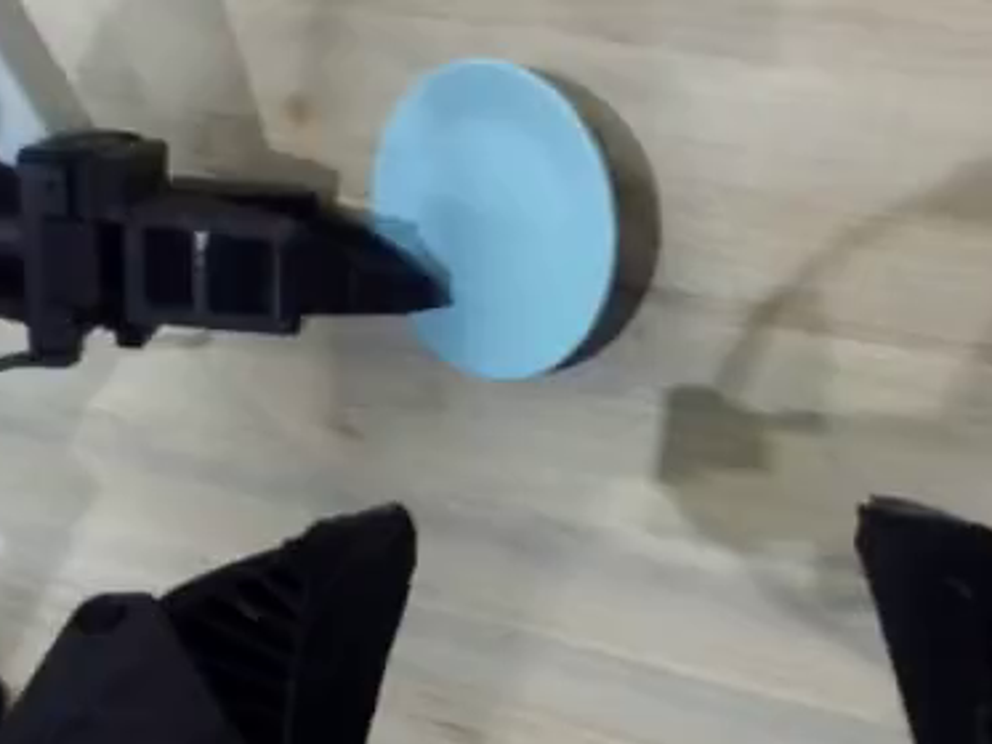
The range from the camera to the sky-blue plate is 363mm.
From one end to the other, the sky-blue plate is roughly 116mm.
